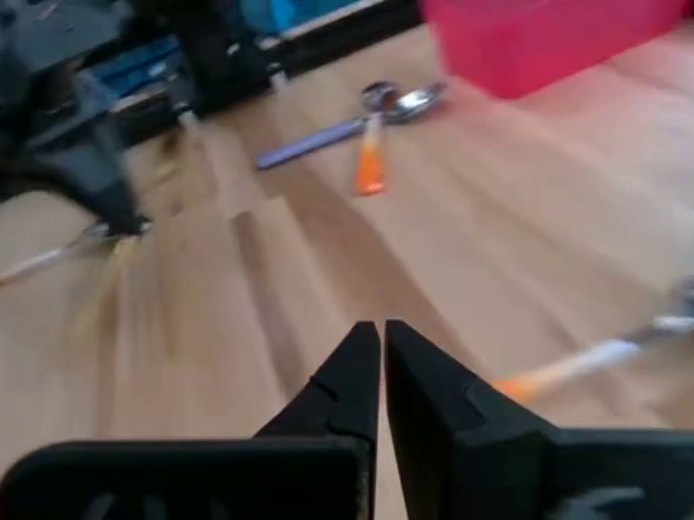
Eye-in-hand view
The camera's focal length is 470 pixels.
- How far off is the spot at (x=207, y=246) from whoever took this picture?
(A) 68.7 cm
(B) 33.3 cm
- B
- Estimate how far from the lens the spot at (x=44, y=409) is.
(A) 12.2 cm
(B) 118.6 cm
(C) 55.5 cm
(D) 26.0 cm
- D
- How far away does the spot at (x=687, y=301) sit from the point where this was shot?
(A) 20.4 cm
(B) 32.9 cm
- A
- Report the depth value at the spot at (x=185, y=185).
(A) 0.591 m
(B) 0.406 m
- B
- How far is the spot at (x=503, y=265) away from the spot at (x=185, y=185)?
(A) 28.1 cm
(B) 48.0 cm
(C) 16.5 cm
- A
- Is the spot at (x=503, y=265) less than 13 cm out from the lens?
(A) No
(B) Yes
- A
